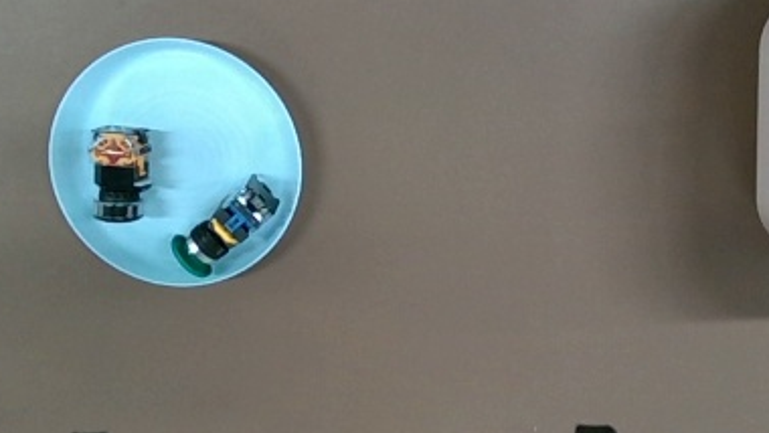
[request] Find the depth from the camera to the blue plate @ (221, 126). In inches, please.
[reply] About 22.8 inches from the camera.
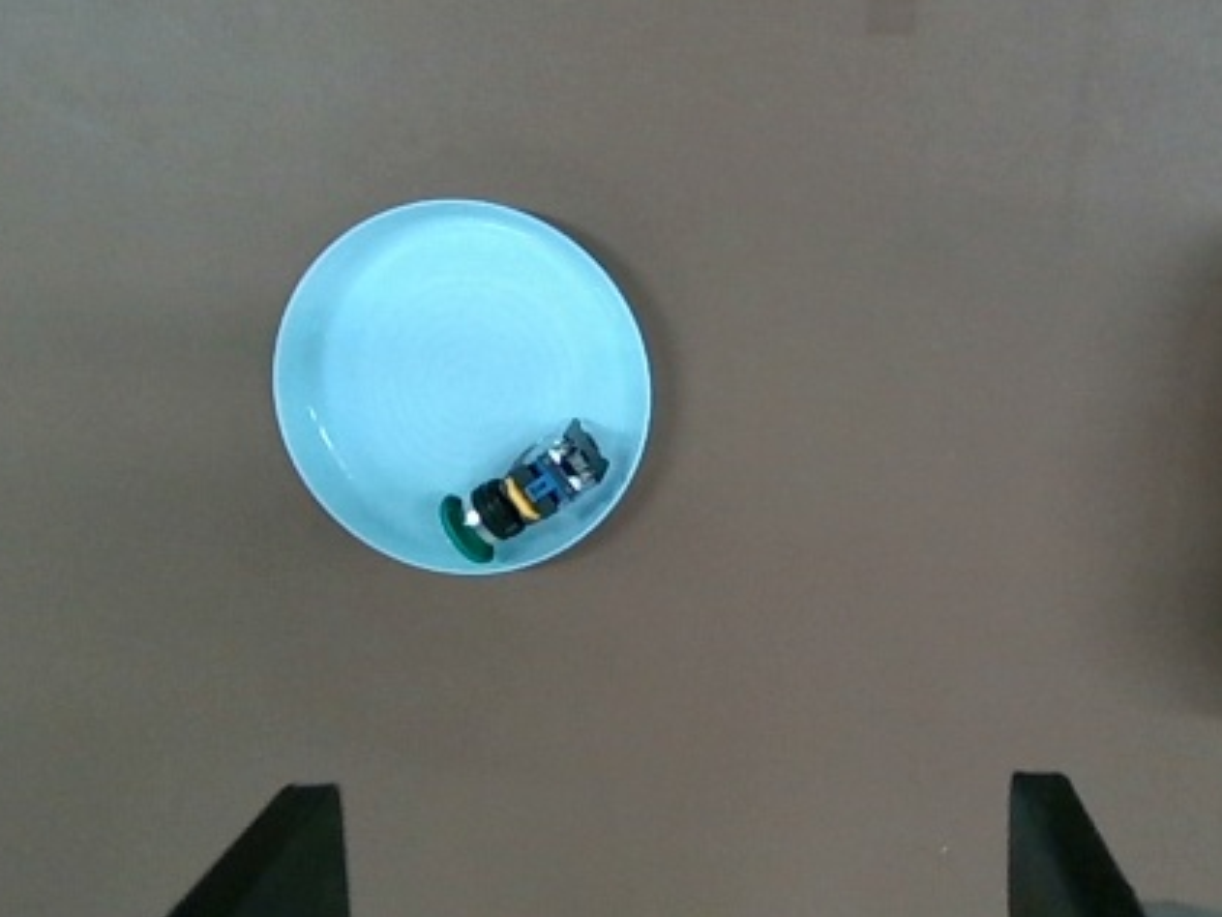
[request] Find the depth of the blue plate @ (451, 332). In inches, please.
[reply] About 21.9 inches from the camera.
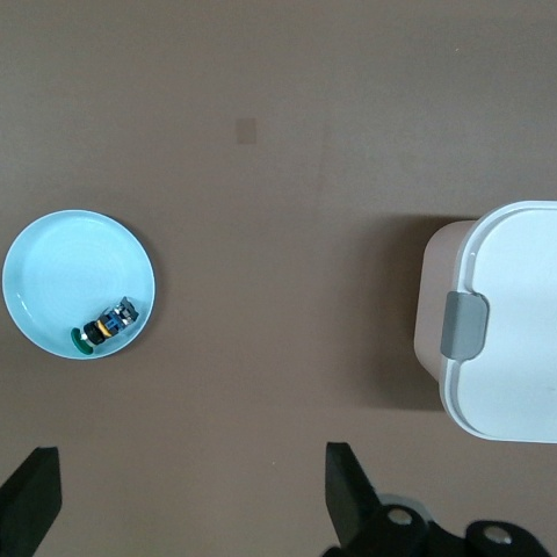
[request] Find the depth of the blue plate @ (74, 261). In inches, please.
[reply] About 22.0 inches from the camera.
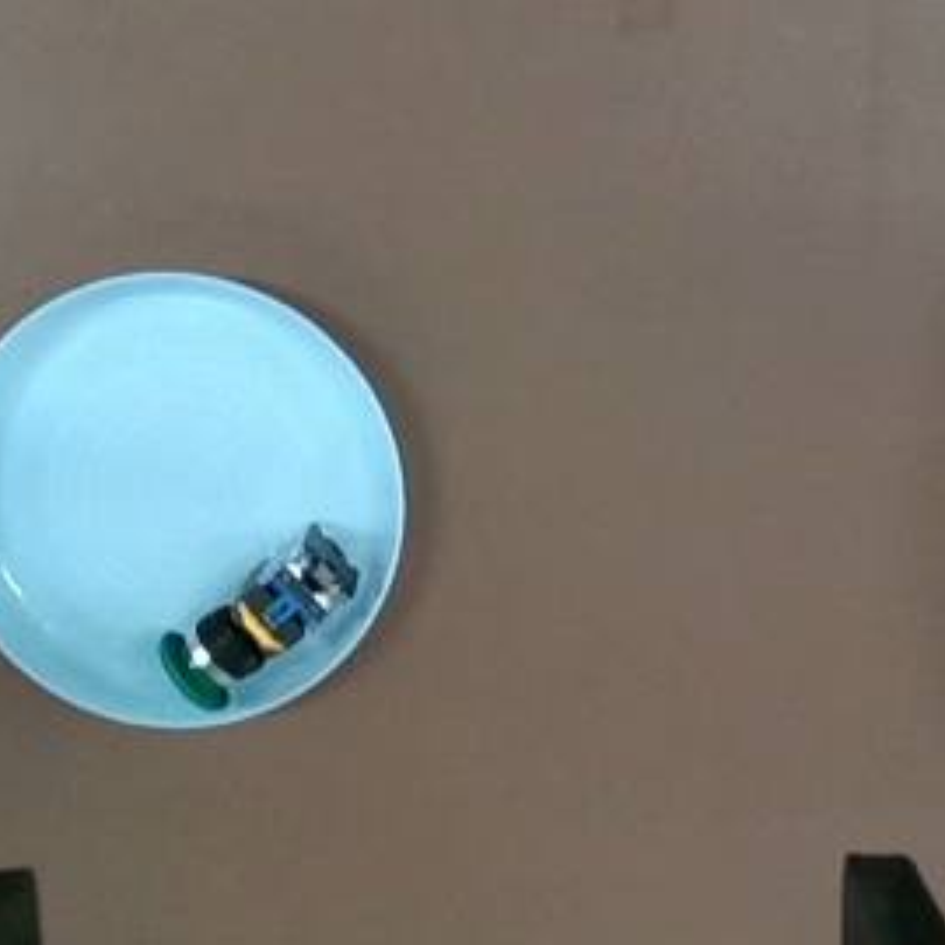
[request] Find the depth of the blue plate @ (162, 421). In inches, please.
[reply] About 21.7 inches from the camera.
